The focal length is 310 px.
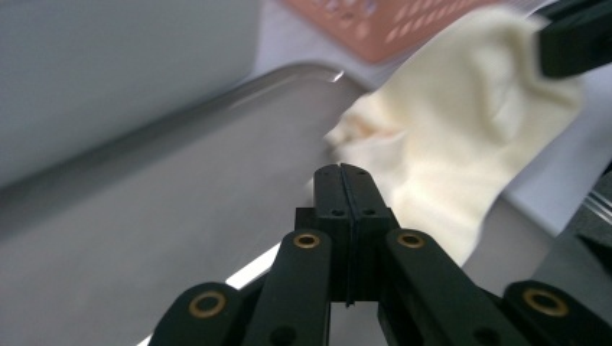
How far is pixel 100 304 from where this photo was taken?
115 mm

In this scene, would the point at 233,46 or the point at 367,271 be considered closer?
the point at 367,271

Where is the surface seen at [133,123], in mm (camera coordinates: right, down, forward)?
(-84, -24, 153)

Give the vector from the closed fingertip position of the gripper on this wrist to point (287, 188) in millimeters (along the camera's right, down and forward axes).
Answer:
(-19, 1, 41)

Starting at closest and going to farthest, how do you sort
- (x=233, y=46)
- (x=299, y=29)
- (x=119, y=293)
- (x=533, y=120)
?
(x=119, y=293), (x=533, y=120), (x=233, y=46), (x=299, y=29)

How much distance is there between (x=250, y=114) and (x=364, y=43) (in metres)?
0.096

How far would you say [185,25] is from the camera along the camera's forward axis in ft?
0.443

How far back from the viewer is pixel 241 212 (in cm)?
14.3

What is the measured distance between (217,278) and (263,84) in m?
0.118

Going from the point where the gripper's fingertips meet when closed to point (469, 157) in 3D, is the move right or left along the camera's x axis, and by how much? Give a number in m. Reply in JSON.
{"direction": "right", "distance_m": 0.065}

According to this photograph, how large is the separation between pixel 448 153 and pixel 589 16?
0.070 meters

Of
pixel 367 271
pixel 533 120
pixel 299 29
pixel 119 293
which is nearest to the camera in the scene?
pixel 367 271

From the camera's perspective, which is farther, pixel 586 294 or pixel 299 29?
pixel 299 29

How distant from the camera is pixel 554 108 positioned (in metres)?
0.132

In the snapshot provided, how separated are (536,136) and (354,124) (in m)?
0.084

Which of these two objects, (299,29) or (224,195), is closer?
(224,195)

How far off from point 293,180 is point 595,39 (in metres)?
0.133

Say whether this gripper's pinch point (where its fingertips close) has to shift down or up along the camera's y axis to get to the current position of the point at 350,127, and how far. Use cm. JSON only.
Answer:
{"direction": "up", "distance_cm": 2.6}

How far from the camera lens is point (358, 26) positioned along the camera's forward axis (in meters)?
0.207

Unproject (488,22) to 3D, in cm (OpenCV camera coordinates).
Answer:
(7.5, -6.1, 12.7)

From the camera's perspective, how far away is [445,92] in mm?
140

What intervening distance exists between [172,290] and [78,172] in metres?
0.074

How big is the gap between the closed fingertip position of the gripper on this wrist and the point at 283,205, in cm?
4.2

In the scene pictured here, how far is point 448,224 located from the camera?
129 mm

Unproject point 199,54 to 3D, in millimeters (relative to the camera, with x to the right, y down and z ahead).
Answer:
(-52, -58, 152)

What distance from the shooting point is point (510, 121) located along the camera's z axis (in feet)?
0.461

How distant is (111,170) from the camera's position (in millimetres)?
147
